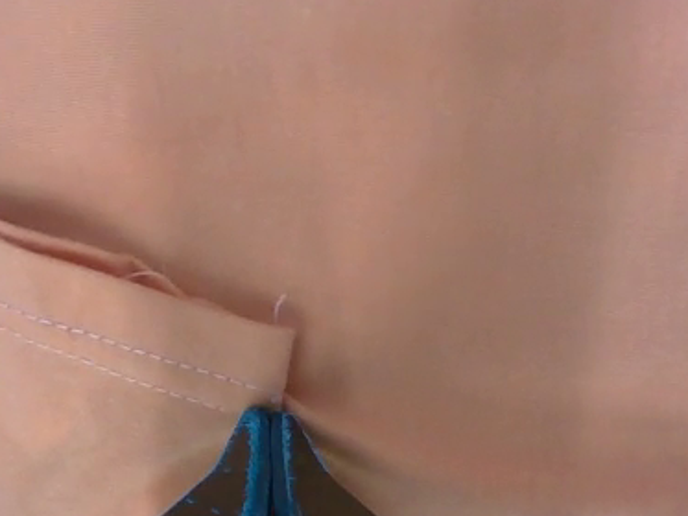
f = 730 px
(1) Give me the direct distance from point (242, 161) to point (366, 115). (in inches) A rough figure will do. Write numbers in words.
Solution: One inch.
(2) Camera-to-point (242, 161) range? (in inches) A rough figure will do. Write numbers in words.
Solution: Six inches.
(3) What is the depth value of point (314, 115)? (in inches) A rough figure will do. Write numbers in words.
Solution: Five inches.
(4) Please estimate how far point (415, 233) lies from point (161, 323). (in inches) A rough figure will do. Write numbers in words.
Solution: Two inches.
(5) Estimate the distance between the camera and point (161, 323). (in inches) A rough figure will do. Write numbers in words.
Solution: Six inches.
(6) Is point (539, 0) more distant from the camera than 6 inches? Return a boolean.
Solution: False
